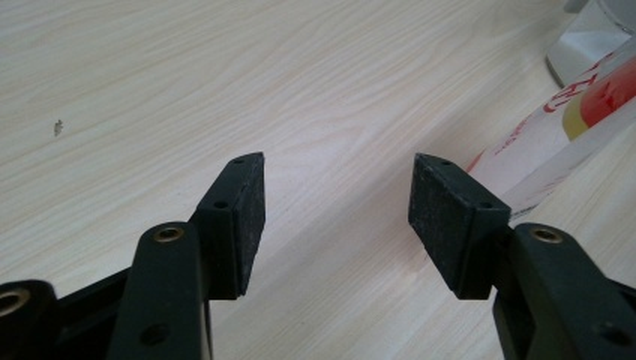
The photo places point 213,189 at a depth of 9 cm.
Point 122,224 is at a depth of 21 cm.
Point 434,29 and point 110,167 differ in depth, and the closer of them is point 110,167.
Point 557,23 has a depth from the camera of 37 cm.
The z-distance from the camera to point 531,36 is 35 cm.
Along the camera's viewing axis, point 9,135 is 24 cm out.
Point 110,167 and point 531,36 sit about 42 cm from each other.
